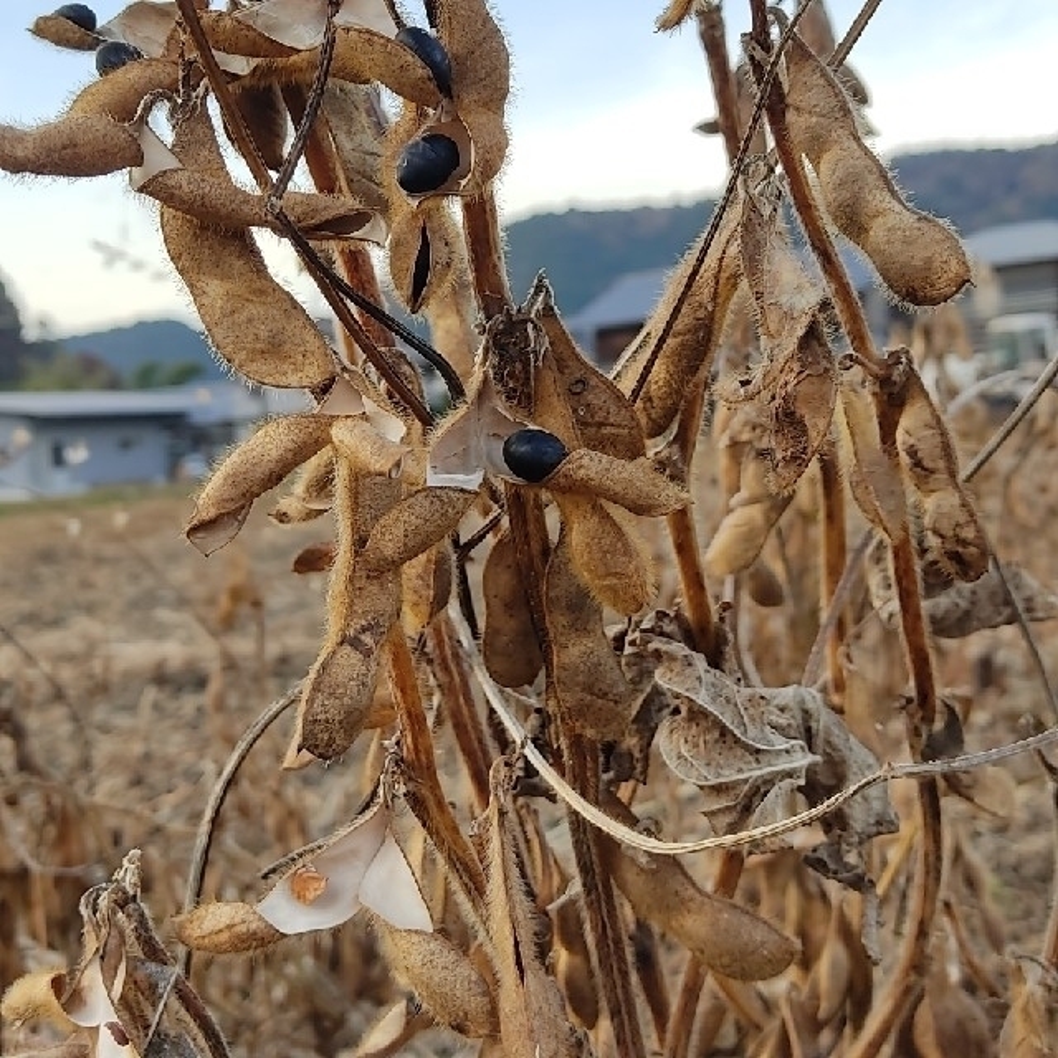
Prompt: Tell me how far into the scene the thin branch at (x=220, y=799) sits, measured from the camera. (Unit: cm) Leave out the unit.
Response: 43.1

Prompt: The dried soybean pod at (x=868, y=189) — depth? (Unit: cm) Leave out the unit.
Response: 36.0

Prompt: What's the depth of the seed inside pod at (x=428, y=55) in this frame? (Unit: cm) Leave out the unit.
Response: 33.6

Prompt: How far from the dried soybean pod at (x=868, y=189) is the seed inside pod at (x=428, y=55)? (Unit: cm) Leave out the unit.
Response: 8.1

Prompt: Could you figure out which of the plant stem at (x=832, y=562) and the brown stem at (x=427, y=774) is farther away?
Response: plant stem

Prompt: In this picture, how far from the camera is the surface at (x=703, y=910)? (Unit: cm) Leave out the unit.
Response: 39.7

